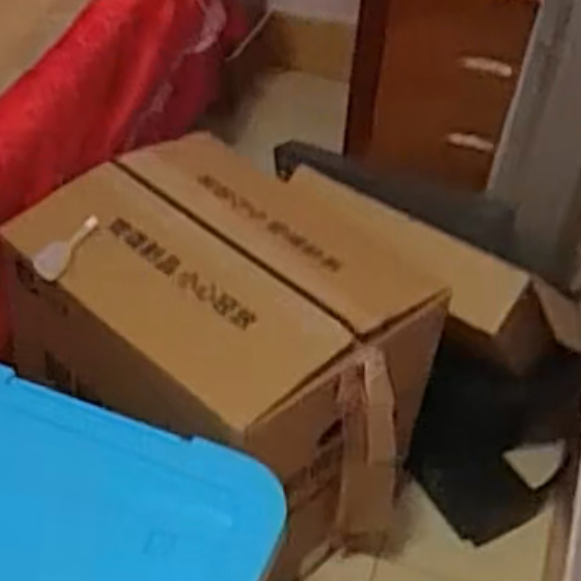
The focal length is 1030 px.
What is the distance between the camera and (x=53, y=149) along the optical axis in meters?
1.202

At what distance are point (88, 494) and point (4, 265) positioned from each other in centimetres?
32.7

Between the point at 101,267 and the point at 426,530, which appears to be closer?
the point at 101,267

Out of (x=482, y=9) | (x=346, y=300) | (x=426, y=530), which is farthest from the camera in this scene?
(x=482, y=9)

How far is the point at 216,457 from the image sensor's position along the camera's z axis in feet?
3.207

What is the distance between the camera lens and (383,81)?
1.721 meters

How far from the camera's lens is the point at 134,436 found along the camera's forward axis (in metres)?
0.997

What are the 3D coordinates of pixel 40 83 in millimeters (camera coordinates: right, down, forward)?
(-314, -259, 1281)

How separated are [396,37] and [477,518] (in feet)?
2.455

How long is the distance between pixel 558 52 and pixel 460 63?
21.5 cm

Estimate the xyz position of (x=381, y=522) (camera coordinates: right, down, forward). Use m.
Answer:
(0.122, 0.312, 1.376)

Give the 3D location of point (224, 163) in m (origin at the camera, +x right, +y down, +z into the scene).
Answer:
(-0.082, -0.156, 1.267)

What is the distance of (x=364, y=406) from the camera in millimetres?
1110

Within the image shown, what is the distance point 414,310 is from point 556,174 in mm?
561

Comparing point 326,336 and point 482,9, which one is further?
point 482,9

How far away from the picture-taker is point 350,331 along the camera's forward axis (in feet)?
3.453

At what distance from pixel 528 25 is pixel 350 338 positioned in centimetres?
71.1

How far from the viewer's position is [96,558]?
36.15 inches

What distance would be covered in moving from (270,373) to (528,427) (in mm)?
567

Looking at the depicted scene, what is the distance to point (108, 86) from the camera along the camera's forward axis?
4.273 ft

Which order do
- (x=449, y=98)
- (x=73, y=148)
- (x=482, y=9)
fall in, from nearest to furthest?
(x=73, y=148) → (x=482, y=9) → (x=449, y=98)

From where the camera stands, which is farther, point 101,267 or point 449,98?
point 449,98

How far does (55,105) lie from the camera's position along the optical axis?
4.092ft
